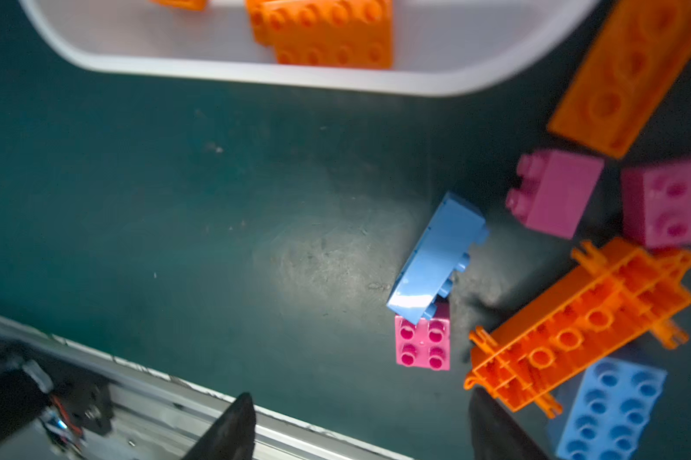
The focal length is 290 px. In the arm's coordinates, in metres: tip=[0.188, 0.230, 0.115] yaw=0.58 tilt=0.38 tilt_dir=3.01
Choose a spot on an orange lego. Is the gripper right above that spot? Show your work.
Orange lego: at (619, 297)
Spot straight below the gripper: (389, 309)
Offset right in the picture ≈ 0.107 m
Offset up in the picture ≈ 0.016 m
Picture right, in the arm's axes = (cos(yaw), sin(yaw)) = (cos(0.58), sin(0.58)) = (0.836, 0.548)
Picture up, in the arm's axes = (-sin(yaw), cos(yaw)) = (-0.548, 0.836)
Move = offset right · picture right + offset up · picture up = 0.107 · (0.836, 0.548) + 0.016 · (-0.548, 0.836) = (0.081, 0.072) m
Goal = tip + move = (0.188, 0.230) + (0.081, 0.072) = (0.269, 0.302) m
Length of the move = √(0.081² + 0.072²) = 0.108 m
Lined up (within 0.02 m)? 0.108 ≥ 0.02, so no
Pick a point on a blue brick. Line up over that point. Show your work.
Blue brick: at (456, 229)
Spot straight below the gripper: (389, 309)
Offset right in the picture ≈ 0.032 m
Offset up in the picture ≈ 0.045 m
Picture right, in the arm's axes = (cos(yaw), sin(yaw)) = (cos(0.58), sin(0.58)) = (0.836, 0.548)
Picture up, in the arm's axes = (-sin(yaw), cos(yaw)) = (-0.548, 0.836)
Move = offset right · picture right + offset up · picture up = 0.032 · (0.836, 0.548) + 0.045 · (-0.548, 0.836) = (0.002, 0.055) m
Goal = tip + move = (0.188, 0.230) + (0.002, 0.055) = (0.190, 0.285) m
Length of the move = √(0.002² + 0.055²) = 0.055 m
Lined up to begin with (within 0.02 m)? 0.055 ≥ 0.02, so no
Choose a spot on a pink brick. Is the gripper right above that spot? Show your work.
Pink brick: at (685, 196)
Spot straight below the gripper: (389, 309)
Offset right in the picture ≈ 0.122 m
Offset up in the picture ≈ 0.061 m
Picture right, in the arm's axes = (cos(yaw), sin(yaw)) = (cos(0.58), sin(0.58)) = (0.836, 0.548)
Picture up, in the arm's axes = (-sin(yaw), cos(yaw)) = (-0.548, 0.836)
Move = offset right · picture right + offset up · picture up = 0.122 · (0.836, 0.548) + 0.061 · (-0.548, 0.836) = (0.069, 0.118) m
Goal = tip + move = (0.188, 0.230) + (0.069, 0.118) = (0.257, 0.348) m
Length of the move = √(0.069² + 0.118²) = 0.137 m
Lined up (within 0.02 m)? 0.137 ≥ 0.02, so no
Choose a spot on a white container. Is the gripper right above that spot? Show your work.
White container: at (465, 28)
Spot straight below the gripper: (389, 309)
Offset right in the picture ≈ 0.030 m
Offset up in the picture ≈ 0.135 m
Picture right, in the arm's axes = (cos(yaw), sin(yaw)) = (cos(0.58), sin(0.58)) = (0.836, 0.548)
Picture up, in the arm's axes = (-sin(yaw), cos(yaw)) = (-0.548, 0.836)
Move = offset right · picture right + offset up · picture up = 0.030 · (0.836, 0.548) + 0.135 · (-0.548, 0.836) = (-0.049, 0.129) m
Goal = tip + move = (0.188, 0.230) + (-0.049, 0.129) = (0.139, 0.359) m
Length of the move = √((-0.049)² + 0.129²) = 0.138 m
Lined up (within 0.02 m)? 0.138 ≥ 0.02, so no
